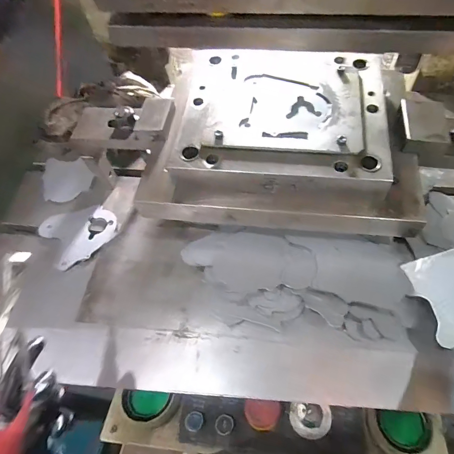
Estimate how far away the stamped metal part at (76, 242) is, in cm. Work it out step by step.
Opposite edges: (56, 261), (119, 228)
Physical size ≈ 13.8 cm
Size in the image = √((119 − 56)² + (261 − 228)²) = 71 px
Focal length ≈ 330 px
Distance = focal length × physical size ÷ size in the image = 330 × 13.8 ÷ 71 = 64.1 cm
